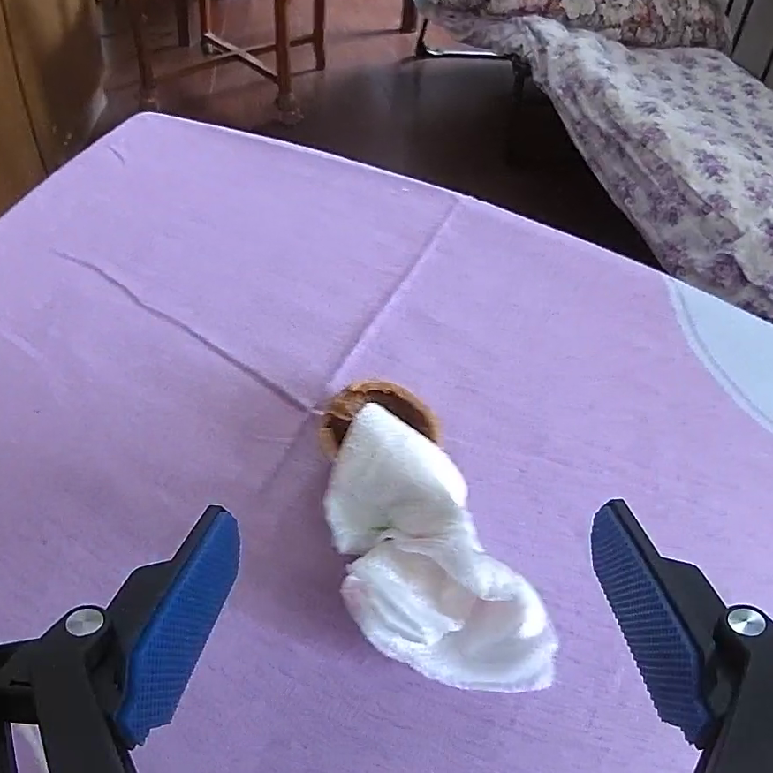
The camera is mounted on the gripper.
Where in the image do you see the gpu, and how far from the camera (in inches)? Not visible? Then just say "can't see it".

can't see it

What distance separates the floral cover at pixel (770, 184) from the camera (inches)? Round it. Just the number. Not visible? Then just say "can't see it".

24

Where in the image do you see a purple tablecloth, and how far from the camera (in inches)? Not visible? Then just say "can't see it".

(152, 352), 7 in

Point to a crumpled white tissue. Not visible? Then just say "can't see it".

(430, 550)

